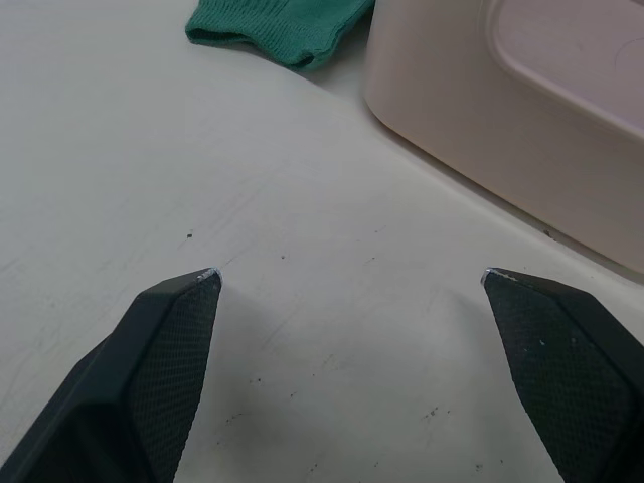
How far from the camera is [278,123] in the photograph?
15.2 cm

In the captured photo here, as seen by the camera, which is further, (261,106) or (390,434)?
(261,106)

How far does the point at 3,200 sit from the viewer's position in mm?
119

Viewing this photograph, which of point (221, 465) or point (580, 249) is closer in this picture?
point (221, 465)

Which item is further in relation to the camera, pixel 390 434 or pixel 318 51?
pixel 318 51

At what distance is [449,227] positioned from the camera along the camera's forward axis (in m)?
0.143

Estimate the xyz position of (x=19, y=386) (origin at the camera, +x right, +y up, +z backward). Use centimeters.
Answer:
(-7.6, -3.7, -9.7)

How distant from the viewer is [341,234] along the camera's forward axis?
0.133 metres

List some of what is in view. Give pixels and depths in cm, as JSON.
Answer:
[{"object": "container", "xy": [523, 91], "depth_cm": 10.7}]

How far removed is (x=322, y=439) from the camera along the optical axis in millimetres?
102

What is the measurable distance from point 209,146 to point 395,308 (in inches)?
3.38

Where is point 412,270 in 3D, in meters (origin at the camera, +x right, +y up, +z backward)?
(0.030, -0.010, -0.131)

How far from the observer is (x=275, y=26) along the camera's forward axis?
164 mm

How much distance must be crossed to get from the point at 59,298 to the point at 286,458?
0.076m

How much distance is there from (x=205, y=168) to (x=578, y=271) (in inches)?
5.52

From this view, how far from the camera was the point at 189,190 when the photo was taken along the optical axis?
132 millimetres

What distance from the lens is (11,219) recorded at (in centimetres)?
11.7

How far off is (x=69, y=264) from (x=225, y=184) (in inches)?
2.07
